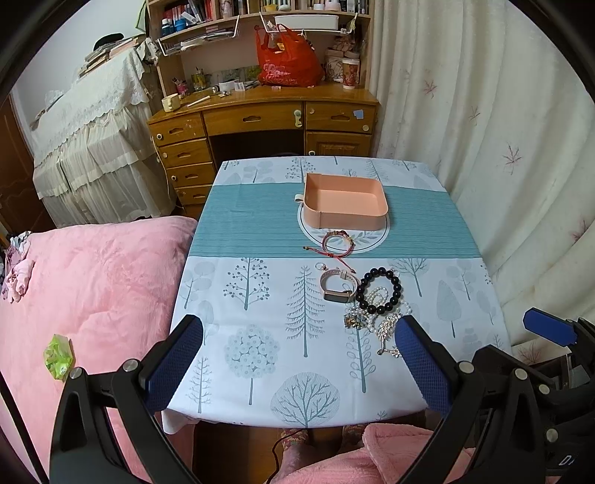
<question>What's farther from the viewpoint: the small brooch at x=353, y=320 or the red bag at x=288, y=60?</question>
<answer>The red bag is the more distant one.</answer>
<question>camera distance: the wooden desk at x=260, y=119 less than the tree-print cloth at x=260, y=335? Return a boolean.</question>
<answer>false</answer>
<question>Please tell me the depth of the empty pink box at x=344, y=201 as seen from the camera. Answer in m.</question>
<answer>That's 0.515 m.</answer>
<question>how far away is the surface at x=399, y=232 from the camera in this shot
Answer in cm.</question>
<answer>Approximately 45.9 cm.</answer>
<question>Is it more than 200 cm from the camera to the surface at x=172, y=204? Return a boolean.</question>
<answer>false</answer>
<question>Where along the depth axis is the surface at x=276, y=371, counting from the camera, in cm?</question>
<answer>Roughly 31.1 cm.</answer>
